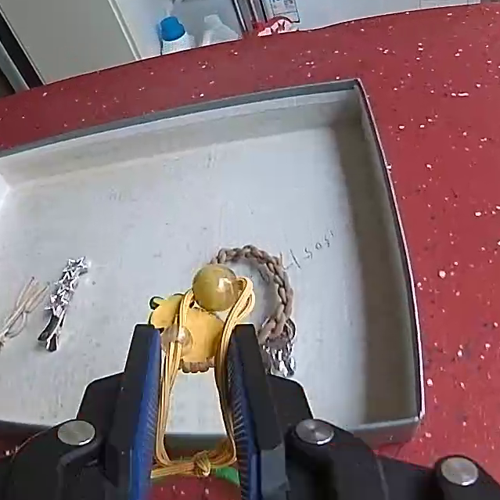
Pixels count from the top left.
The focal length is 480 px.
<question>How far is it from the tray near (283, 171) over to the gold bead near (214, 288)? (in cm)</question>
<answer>18.2 cm.</answer>
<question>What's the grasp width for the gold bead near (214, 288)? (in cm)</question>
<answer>1.3 cm.</answer>
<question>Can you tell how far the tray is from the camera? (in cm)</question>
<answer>29.7 cm.</answer>
